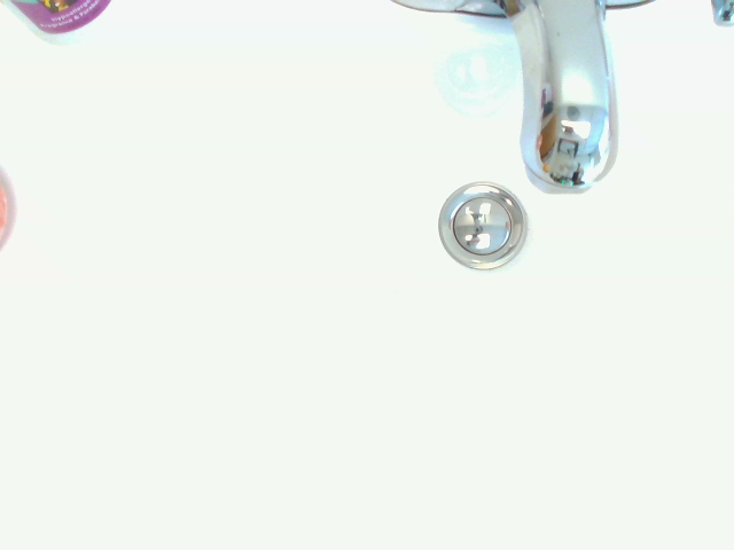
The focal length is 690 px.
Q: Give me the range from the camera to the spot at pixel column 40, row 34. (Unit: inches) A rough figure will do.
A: Estimated at 20 inches.
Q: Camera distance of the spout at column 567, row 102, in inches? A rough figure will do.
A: About 17 inches from the camera.
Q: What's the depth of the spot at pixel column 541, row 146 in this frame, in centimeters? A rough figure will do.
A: The spot at pixel column 541, row 146 sits about 45 centimeters away.
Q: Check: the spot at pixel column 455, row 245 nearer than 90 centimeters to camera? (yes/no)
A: Yes.
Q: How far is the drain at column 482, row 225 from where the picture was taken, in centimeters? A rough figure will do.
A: Roughly 47 centimeters from the viewpoint.
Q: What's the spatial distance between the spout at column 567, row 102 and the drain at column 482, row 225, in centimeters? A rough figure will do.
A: roughly 10 centimeters
